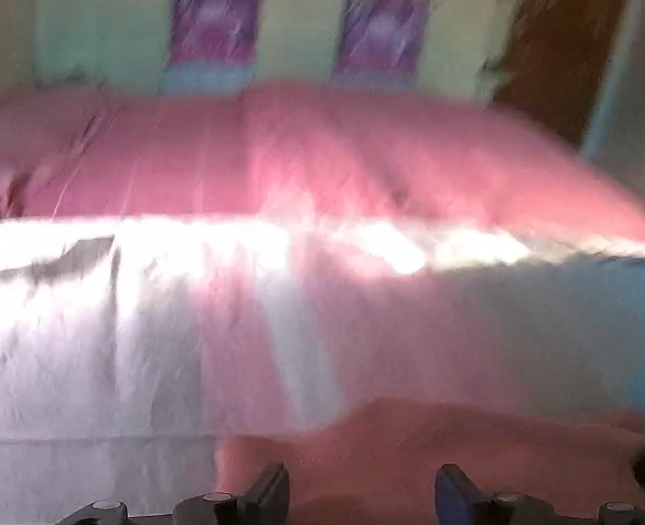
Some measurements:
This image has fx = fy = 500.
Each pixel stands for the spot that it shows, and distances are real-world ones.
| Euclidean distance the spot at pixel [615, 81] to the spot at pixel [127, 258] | 351 cm |
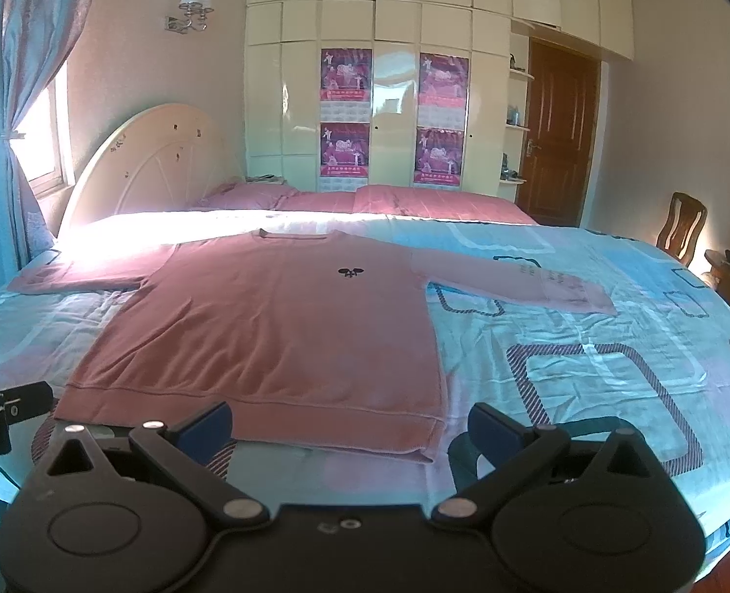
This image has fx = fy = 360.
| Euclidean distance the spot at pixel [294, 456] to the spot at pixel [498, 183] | 311 cm |
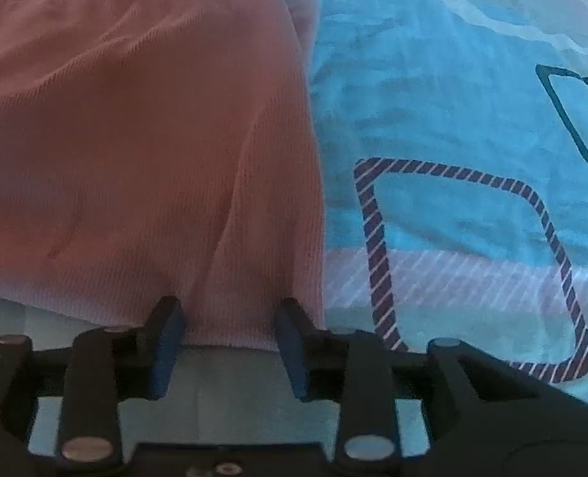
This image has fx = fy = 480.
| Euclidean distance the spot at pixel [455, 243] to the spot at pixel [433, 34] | 19 cm |
